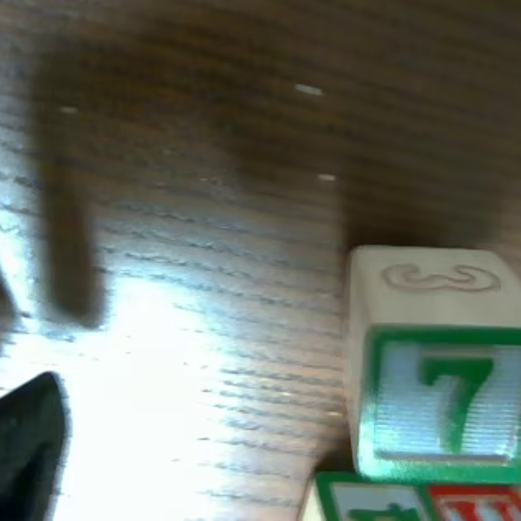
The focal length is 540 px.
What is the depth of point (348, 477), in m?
0.13
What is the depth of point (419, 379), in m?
0.09
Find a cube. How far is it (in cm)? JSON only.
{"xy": [452, 336], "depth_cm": 8.4}
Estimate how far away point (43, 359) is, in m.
0.11
